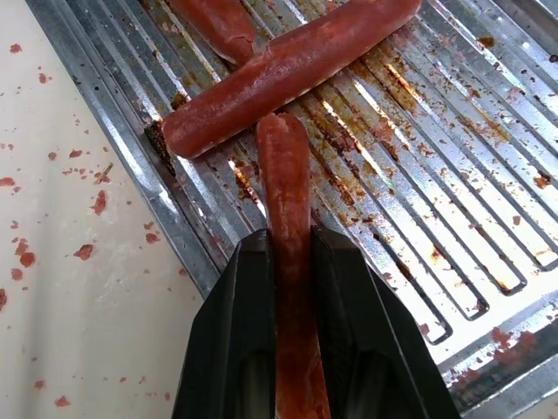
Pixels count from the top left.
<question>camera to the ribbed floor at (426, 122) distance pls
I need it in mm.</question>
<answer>I'd estimate 114 mm.</answer>
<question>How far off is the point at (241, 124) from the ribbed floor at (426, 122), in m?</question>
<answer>0.061 m</answer>
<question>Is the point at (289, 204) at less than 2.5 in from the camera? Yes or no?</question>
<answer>No.</answer>
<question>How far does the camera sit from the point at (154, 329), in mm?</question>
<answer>Approximately 113 mm.</answer>
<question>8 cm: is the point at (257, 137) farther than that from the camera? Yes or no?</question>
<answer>Yes.</answer>
